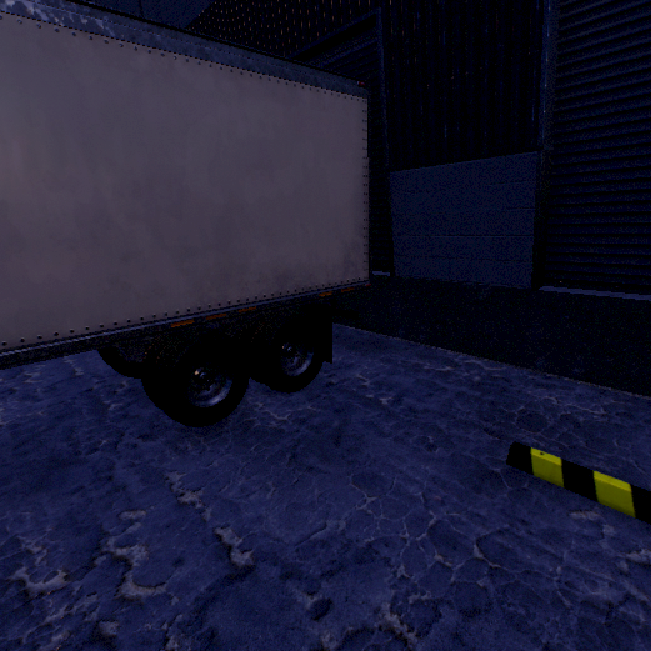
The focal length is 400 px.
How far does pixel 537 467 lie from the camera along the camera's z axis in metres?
3.60

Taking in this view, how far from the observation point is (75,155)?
10.5ft

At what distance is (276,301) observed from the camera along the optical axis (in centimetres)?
486

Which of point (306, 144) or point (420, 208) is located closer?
point (306, 144)

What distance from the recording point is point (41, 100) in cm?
297

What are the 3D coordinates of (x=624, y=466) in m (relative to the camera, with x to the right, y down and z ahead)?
(2.61, 1.23, 3.70)

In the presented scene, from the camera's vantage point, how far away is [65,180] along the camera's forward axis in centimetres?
317

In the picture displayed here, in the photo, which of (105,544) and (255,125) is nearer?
(105,544)

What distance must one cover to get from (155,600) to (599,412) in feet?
15.2

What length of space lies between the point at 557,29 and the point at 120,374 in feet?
23.3

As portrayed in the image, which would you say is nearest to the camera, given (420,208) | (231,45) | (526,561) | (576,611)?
(576,611)

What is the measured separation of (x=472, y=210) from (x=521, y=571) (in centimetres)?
377

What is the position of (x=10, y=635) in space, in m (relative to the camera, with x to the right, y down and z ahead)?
(-1.88, 1.84, 2.37)

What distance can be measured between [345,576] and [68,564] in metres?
1.97

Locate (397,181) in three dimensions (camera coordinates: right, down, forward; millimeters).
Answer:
(999, -2020, 5557)

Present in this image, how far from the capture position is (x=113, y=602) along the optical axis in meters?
2.55

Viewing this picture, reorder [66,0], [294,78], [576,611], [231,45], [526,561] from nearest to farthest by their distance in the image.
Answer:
[576,611], [526,561], [66,0], [231,45], [294,78]

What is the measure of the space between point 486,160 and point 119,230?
13.2 ft

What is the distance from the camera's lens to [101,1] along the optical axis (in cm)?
1065

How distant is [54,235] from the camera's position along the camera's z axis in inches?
126

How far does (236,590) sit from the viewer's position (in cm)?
262

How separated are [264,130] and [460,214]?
260cm

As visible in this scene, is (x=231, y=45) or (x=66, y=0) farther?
(x=231, y=45)
